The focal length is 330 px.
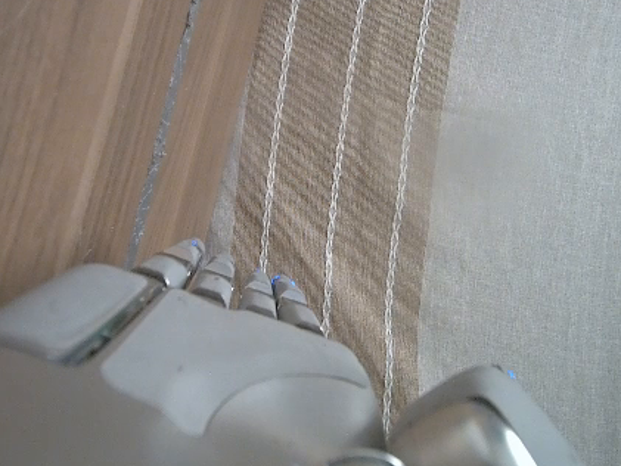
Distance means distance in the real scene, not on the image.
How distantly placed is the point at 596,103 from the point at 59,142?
731mm

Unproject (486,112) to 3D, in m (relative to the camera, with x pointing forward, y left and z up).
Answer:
(0.553, -0.281, 0.179)

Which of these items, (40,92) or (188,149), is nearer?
(40,92)

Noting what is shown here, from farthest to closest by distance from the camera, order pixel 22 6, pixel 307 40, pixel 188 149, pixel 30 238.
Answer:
pixel 307 40
pixel 188 149
pixel 30 238
pixel 22 6

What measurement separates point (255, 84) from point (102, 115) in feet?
1.285

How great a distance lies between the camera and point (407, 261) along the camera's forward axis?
0.548 m

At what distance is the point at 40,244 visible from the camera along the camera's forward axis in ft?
0.485

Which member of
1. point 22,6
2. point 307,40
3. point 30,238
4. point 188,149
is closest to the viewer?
point 22,6

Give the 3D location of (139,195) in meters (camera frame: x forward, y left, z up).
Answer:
(0.238, 0.128, 0.026)

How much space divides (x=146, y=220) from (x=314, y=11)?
0.441 m

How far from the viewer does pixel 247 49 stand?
46.7cm

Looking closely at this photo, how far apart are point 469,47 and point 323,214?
0.342 meters

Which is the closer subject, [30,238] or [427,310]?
[30,238]

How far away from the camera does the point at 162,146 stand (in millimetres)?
260

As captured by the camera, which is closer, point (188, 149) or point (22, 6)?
point (22, 6)

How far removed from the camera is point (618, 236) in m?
0.573

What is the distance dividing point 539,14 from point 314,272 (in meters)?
0.527

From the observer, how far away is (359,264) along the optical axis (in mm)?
542

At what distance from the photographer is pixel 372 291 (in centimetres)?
54.5

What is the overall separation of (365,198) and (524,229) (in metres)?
0.264

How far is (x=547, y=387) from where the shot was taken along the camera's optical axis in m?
0.572

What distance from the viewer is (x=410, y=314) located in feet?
1.806

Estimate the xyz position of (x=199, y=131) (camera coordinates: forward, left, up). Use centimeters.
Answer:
(34.3, 11.8, 9.9)
